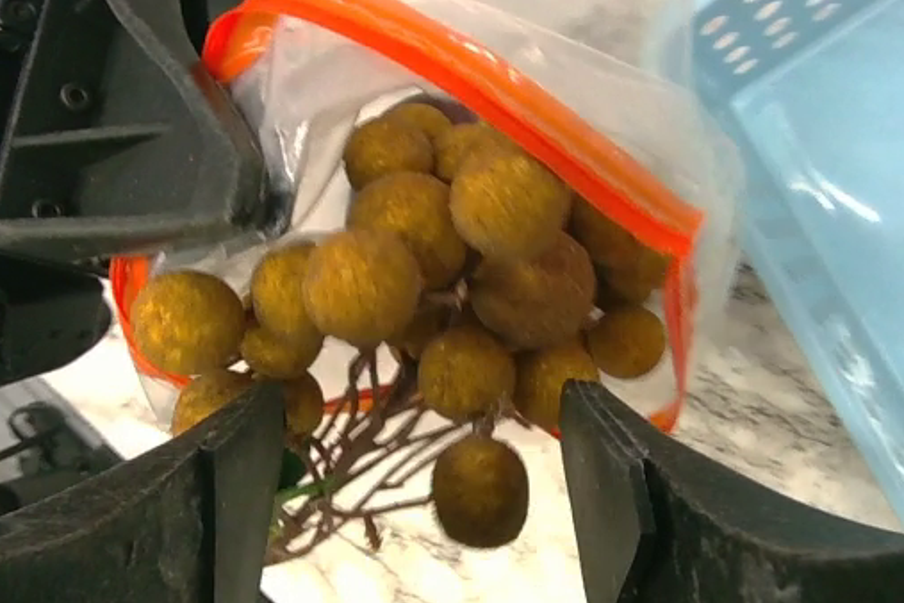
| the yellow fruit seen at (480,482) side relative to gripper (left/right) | Right. |
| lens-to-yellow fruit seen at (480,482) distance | 14 centimeters. |
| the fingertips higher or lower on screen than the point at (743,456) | Higher. |
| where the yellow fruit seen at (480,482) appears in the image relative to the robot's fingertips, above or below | Below. |
